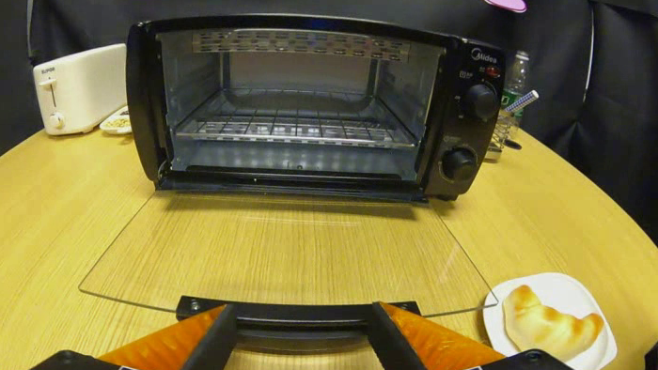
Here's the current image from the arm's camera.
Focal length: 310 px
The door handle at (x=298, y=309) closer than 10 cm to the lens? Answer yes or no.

No

